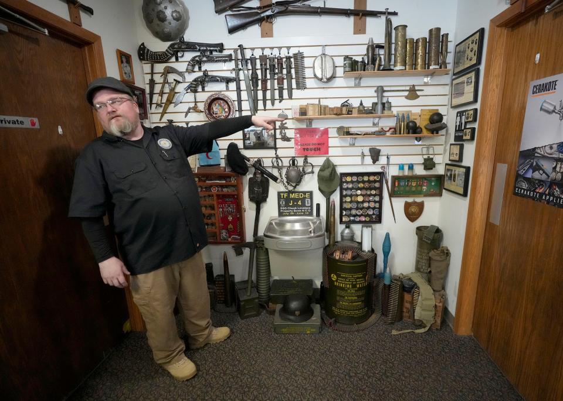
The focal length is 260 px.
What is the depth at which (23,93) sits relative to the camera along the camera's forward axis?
4.95ft

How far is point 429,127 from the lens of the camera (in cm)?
229

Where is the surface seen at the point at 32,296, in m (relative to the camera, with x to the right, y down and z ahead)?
(-1.46, 0.56, 1.53)

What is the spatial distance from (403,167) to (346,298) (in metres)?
1.35

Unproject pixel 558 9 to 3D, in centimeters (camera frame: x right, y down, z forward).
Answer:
(144, -100, 136)

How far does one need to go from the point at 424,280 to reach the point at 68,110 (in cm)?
316

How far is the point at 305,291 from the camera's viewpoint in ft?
8.14

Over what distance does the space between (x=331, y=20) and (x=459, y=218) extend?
2.06 meters

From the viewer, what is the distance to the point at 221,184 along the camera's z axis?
8.52ft

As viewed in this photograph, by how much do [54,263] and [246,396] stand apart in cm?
152

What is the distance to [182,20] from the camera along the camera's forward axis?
2324 mm

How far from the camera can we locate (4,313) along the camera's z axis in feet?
4.55

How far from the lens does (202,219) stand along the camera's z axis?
1.90 metres

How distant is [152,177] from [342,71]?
1884 millimetres

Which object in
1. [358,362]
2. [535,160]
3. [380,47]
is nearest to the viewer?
[535,160]

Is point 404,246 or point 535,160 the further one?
point 404,246

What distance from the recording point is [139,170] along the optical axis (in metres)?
1.59

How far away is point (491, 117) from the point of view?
1.83m

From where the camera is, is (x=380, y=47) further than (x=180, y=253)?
Yes

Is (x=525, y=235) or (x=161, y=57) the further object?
(x=161, y=57)

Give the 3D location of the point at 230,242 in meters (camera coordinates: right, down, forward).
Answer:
(-0.53, 0.44, 2.71)

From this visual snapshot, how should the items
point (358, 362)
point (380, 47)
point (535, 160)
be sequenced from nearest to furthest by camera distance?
point (535, 160)
point (358, 362)
point (380, 47)

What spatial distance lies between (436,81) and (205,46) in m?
2.11
